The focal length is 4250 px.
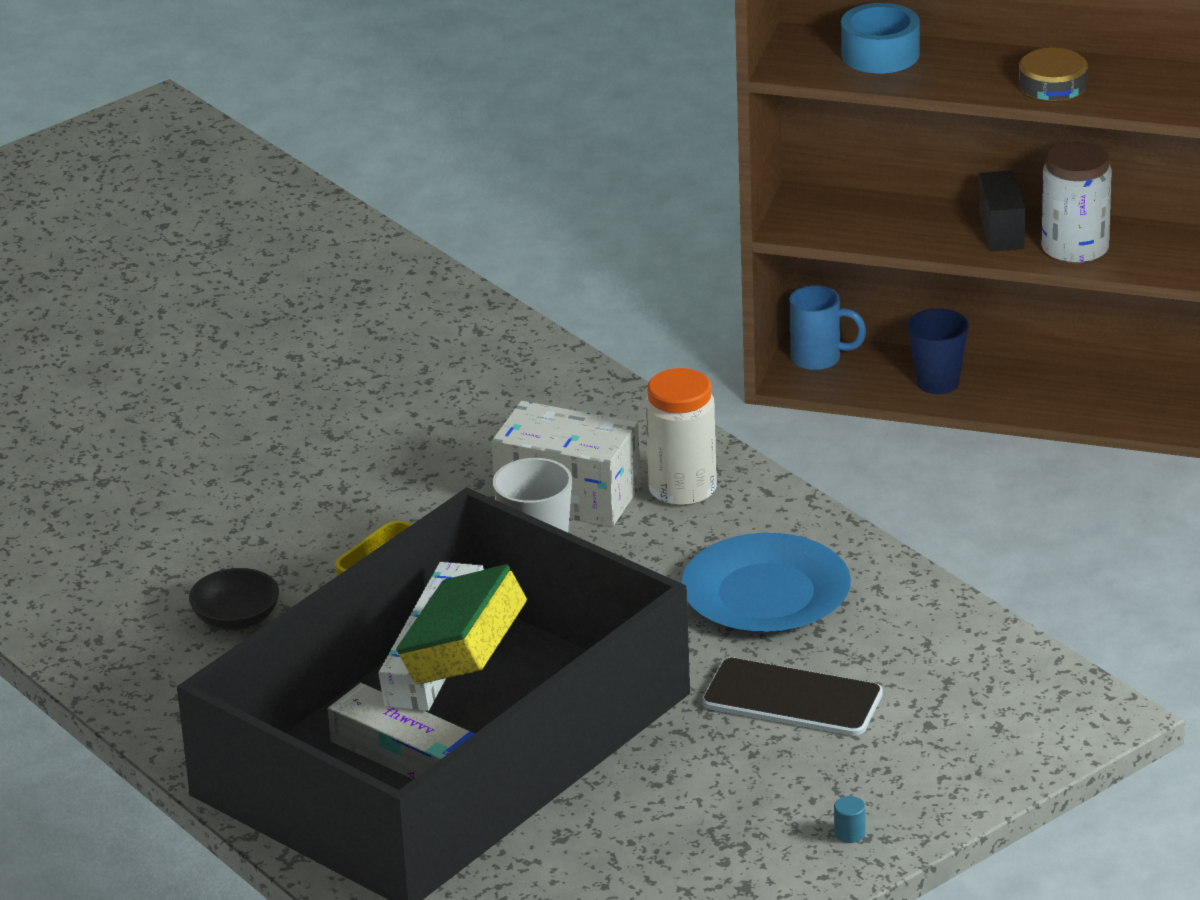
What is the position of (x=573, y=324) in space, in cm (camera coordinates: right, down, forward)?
(-3.6, -17.2, 582.0)

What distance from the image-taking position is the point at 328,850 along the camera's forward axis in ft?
11.940

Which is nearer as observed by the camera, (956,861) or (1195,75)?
(956,861)

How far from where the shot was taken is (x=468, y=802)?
3.616m

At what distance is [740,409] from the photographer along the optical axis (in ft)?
18.463

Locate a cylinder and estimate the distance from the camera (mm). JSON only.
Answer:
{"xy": [849, 819], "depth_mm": 3637}

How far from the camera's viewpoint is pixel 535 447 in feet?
13.273

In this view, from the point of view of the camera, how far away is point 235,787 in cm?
368.9

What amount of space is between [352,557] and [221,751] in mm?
352

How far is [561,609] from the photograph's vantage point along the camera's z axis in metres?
3.891

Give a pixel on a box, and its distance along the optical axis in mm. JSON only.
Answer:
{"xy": [582, 451], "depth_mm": 4037}

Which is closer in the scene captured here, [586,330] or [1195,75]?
[1195,75]

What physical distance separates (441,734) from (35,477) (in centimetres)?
64.3

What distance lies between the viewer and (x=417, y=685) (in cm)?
374.4

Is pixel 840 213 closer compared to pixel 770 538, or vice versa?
pixel 770 538

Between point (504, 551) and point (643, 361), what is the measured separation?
1.846 m

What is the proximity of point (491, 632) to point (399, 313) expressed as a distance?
2.482 feet

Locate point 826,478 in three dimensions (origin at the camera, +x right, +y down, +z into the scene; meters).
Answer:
(0.292, 0.037, 5.485)

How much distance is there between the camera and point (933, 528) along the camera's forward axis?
538.2 cm
